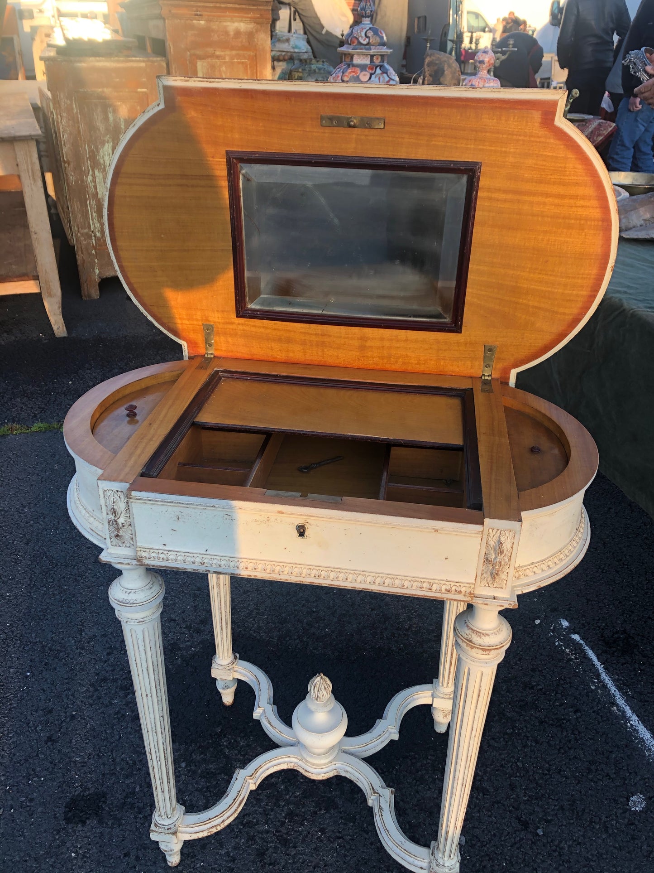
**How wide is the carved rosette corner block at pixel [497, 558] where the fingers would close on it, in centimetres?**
Somewhere near 3.4 cm.

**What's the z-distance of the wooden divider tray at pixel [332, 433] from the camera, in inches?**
That's 42.0 in.

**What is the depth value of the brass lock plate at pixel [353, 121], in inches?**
41.2 in from the camera.

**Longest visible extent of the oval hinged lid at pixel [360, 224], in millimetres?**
I make the oval hinged lid at pixel [360, 224] about 596 mm.

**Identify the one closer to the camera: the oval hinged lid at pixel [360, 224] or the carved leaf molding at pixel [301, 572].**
Closer: the carved leaf molding

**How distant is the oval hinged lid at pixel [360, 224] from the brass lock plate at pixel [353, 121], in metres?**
They're about 0.136 m apart.

